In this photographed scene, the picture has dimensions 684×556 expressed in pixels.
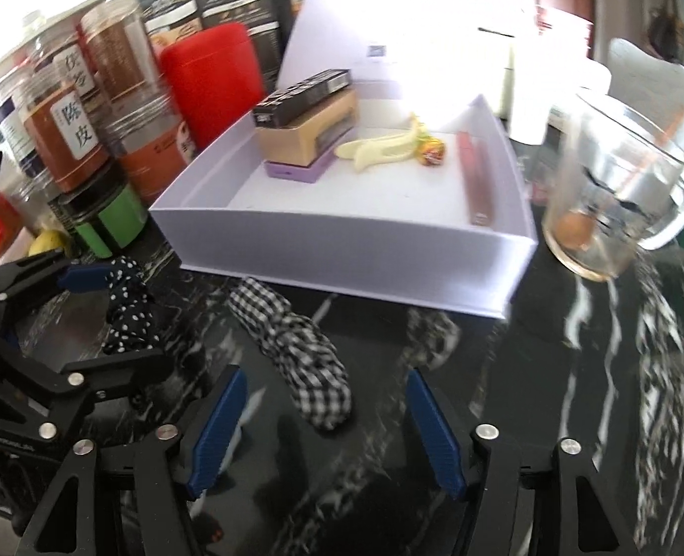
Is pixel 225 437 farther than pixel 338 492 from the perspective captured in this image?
No

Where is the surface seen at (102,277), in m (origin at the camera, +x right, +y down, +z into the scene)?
(-0.153, -0.002, 0.154)

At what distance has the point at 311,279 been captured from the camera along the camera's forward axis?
17.9cm

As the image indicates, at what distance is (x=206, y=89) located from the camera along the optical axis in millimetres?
237

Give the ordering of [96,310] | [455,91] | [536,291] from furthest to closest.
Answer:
[455,91] > [96,310] > [536,291]

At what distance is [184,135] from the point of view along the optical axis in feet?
0.806

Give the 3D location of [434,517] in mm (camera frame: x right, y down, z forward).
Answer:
(42, 102, 99)

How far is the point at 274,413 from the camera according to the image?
0.138 m

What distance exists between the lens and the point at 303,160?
23.3 centimetres

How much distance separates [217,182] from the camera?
9.08 inches

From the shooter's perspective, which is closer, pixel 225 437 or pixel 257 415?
pixel 225 437

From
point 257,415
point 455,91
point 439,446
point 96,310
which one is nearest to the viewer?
point 439,446

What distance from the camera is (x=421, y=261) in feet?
0.469

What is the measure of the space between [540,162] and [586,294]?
0.168m

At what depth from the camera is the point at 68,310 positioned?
0.664 feet

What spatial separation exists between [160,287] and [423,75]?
12.09 inches

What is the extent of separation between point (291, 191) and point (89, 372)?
201mm

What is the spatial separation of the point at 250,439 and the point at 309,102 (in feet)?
0.802

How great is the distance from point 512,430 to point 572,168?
0.480 feet

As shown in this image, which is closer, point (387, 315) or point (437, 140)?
point (387, 315)

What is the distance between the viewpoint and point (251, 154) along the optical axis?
0.268 m

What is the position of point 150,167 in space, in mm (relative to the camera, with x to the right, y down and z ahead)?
(-175, -104, 231)

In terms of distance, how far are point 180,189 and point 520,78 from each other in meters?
0.338
